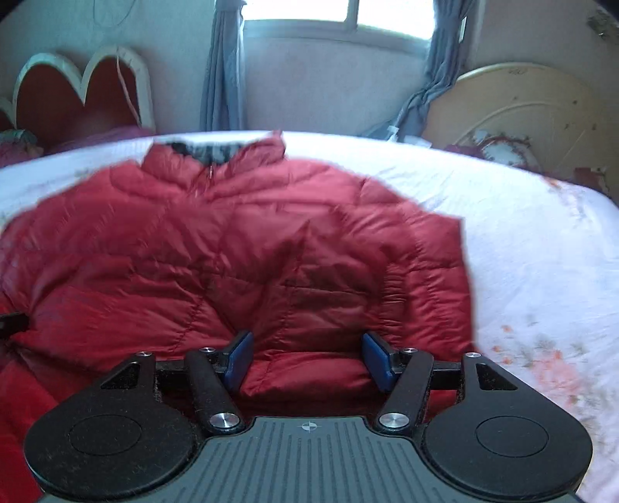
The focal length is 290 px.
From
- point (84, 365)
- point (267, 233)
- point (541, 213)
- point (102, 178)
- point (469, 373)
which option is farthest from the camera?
point (541, 213)

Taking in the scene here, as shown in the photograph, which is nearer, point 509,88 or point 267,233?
point 267,233

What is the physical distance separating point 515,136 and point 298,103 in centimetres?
105.3

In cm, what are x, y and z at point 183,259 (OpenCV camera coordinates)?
(-8.0, -0.5, 17.2)

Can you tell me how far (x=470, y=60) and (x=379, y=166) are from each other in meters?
1.11

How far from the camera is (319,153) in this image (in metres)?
0.39

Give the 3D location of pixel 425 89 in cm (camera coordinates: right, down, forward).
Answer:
(49.7, -76.1, 98.3)

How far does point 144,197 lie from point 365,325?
22.7 cm

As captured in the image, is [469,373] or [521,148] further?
[521,148]

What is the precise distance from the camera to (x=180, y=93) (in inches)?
39.07

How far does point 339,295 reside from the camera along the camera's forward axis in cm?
16.2

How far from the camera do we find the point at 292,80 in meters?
1.02

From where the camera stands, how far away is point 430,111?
101.4cm

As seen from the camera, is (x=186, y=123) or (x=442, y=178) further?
(x=186, y=123)

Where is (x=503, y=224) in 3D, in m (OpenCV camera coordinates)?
(0.239, -0.053, 0.293)

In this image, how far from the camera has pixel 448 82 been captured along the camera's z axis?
89.3 cm

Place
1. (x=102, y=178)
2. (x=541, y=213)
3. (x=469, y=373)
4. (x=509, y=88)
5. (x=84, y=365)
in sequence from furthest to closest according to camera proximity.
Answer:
(x=509, y=88) → (x=541, y=213) → (x=102, y=178) → (x=84, y=365) → (x=469, y=373)

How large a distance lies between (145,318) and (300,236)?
11.0 centimetres

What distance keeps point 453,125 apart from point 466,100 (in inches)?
5.60

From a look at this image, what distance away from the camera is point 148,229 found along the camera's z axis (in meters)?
0.19

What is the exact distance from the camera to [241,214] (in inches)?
8.10

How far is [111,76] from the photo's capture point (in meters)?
0.82

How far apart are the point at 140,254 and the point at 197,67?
1164 mm
